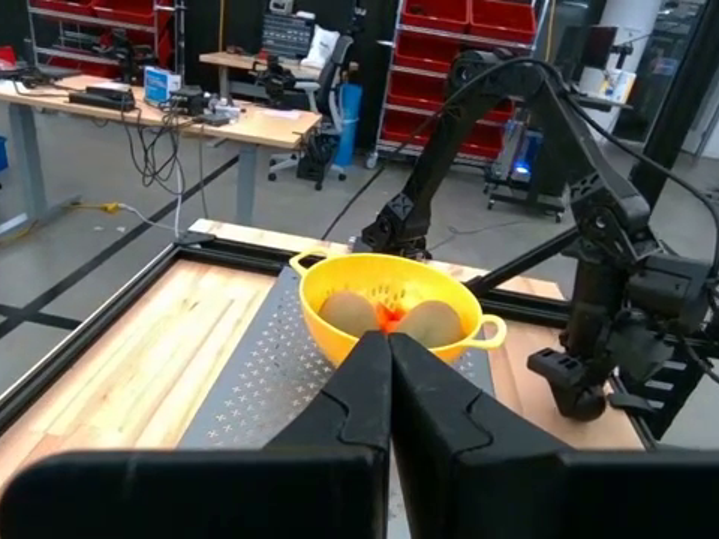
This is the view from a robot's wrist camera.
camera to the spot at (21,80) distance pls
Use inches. Maybe 86.3 inches.
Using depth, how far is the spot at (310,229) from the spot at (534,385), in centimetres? Around 253.6 centimetres, point to point.
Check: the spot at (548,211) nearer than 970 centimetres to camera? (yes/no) yes
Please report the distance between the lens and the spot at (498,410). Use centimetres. Looks like 7.0 centimetres.
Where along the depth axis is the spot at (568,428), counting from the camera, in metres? 0.624 metres.
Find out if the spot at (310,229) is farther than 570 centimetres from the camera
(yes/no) no
